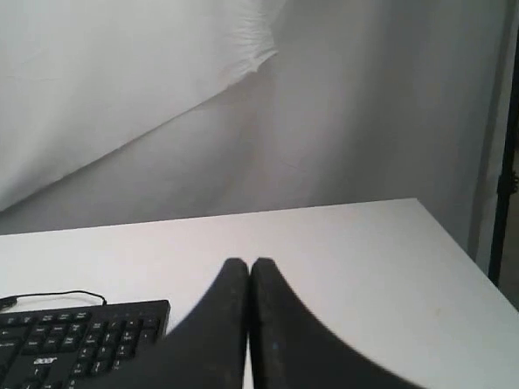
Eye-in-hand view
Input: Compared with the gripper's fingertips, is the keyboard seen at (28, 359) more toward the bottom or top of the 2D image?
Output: Bottom
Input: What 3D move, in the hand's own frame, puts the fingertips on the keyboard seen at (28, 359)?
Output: Left by 21.7 centimetres / down by 24.0 centimetres / forward by 25.5 centimetres
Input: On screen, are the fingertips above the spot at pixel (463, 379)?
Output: Yes
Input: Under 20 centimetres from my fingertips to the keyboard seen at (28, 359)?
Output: No
